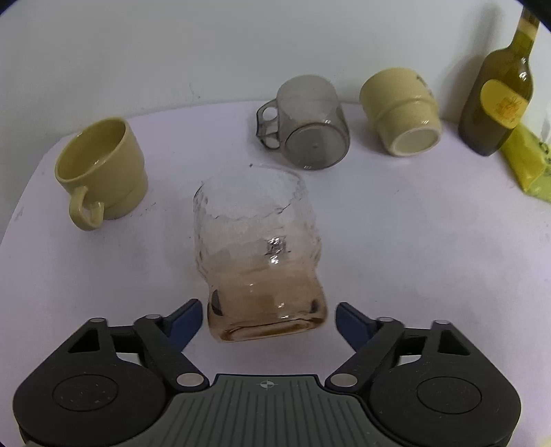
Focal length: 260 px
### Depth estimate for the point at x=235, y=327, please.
13.9 cm.

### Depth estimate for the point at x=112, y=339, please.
7.4 cm.

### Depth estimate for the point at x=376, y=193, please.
26.6 cm.

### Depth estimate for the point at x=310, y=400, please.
5.4 cm.

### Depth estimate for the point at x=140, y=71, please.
27.7 cm.

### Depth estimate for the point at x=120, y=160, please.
19.6 cm.

